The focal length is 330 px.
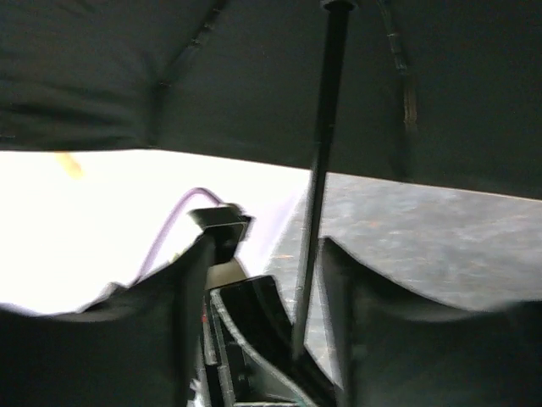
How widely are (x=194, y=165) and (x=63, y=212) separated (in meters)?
0.295

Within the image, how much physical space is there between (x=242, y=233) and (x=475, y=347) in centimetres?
23.7

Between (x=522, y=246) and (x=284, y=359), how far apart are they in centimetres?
45.9

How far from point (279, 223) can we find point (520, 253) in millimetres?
565

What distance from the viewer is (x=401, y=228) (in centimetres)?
64.7

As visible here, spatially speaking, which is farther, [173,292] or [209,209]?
[209,209]

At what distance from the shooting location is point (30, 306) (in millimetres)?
625

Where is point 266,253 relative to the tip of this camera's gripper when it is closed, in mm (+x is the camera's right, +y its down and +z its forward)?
(-7, 112, 744)

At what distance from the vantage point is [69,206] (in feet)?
2.137

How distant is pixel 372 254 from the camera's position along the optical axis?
66.1 centimetres

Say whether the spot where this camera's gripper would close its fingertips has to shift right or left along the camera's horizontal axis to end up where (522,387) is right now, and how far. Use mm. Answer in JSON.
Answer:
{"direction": "right", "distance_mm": 25}

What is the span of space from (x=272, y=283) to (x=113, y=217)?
1.827ft

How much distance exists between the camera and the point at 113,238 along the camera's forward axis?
706 millimetres

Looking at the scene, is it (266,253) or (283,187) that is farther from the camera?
(283,187)

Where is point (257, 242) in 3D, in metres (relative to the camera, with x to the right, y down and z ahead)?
(-0.035, 0.103, 0.916)

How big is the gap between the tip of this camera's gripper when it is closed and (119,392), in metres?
0.105

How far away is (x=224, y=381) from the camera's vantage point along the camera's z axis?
0.224 meters

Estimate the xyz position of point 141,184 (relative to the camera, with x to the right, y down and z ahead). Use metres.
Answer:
(-0.285, -0.045, 0.733)

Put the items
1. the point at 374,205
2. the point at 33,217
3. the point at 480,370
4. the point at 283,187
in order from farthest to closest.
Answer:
the point at 283,187, the point at 374,205, the point at 33,217, the point at 480,370

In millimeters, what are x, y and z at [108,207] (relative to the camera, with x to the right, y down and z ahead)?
(-339, 5, 696)

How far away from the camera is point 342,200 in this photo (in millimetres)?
809

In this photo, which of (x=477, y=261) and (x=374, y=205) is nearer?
(x=477, y=261)

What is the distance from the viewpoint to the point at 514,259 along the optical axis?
0.485m

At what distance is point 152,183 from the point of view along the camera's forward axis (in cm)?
74.9

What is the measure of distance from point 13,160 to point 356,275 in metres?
0.704

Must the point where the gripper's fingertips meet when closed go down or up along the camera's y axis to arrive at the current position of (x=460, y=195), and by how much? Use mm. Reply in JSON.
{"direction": "up", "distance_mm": 35}

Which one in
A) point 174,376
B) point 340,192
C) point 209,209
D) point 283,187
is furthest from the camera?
point 283,187
